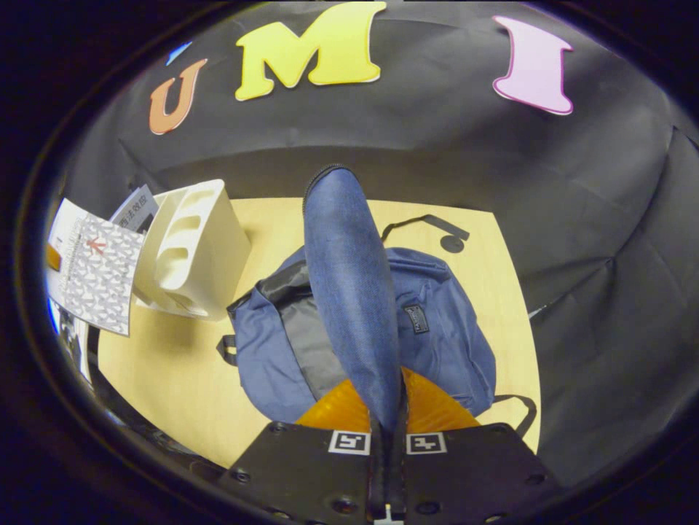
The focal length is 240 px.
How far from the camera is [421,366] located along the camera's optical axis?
0.289 m

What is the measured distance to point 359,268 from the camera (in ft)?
0.368

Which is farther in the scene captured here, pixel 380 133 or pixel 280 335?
pixel 380 133

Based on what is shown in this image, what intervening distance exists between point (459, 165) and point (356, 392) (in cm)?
52.7

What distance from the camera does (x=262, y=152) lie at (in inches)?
20.08

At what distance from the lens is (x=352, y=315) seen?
0.348 feet

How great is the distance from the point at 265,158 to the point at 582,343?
114.0 centimetres

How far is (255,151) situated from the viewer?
509 mm

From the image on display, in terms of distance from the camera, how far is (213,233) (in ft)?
1.258

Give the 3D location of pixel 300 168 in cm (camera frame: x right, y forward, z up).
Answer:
(-12.6, 54.1, 26.2)

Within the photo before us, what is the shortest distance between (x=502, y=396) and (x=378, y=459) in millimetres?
366

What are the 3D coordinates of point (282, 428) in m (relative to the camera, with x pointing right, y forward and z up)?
(-0.029, 0.067, -0.069)

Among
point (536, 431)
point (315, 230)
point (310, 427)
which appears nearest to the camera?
point (310, 427)

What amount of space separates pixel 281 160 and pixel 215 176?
24.5cm

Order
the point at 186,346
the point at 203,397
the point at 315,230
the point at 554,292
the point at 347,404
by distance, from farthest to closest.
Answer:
the point at 554,292
the point at 186,346
the point at 203,397
the point at 315,230
the point at 347,404

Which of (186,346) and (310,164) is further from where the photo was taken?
(310,164)

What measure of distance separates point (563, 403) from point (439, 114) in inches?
41.44

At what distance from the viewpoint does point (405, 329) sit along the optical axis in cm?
32.9

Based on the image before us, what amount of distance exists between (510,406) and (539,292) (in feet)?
1.844

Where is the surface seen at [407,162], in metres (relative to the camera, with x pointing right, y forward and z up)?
(0.118, 0.478, 0.252)

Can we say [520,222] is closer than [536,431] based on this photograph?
No

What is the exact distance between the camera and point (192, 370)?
13.89 inches

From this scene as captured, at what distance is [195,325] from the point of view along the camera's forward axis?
0.419 m
